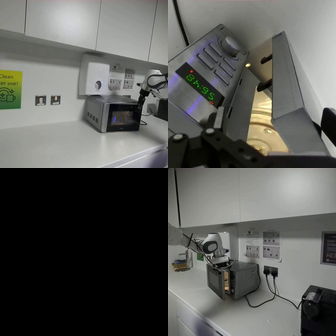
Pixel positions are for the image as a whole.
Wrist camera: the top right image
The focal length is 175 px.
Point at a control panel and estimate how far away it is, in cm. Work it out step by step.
Position in the image: (200, 76)
Edges: (186, 48), (229, 106)
Size in pixels = √((229 - 186)² + (106 - 48)²) = 72 px
Actual size ≈ 7.8 cm
Distance = focal length · actual size / size in pixels = 175 · 7.8 / 72 = 19.0 cm
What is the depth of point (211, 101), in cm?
17.3
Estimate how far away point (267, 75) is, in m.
0.387
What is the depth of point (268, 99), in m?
0.370
